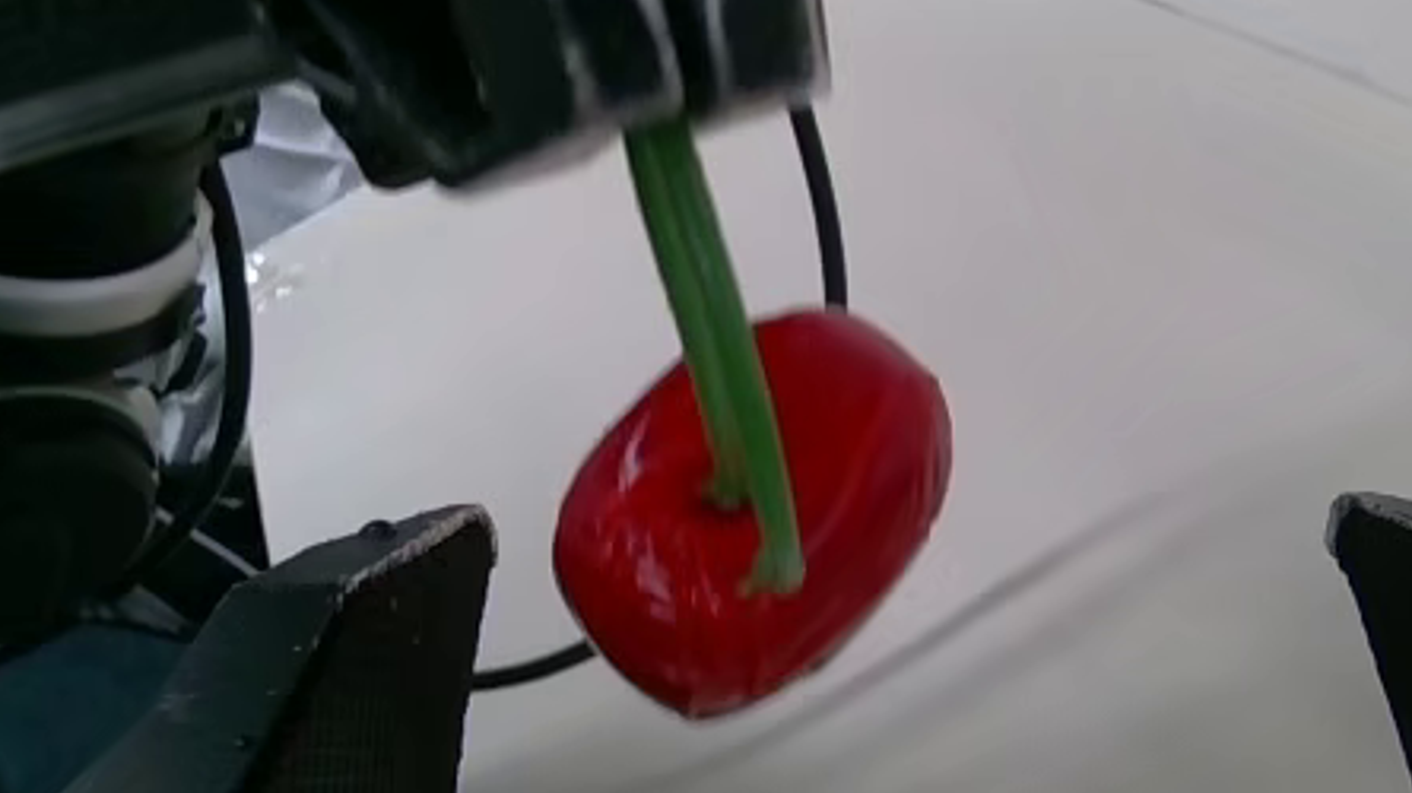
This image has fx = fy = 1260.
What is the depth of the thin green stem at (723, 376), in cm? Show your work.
Actual span ~ 3.2 cm
Endpoints: (663, 126), (775, 592)
Span in the image = sqrt((775 - 663)**2 + (592 - 126)**2) = 479 px
Distance = focal length * actual span / span in the image = 1260 * 3.2 / 479 = 8.4 cm
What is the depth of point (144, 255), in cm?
23.8
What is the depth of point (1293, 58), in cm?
41.9
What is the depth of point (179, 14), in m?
0.11
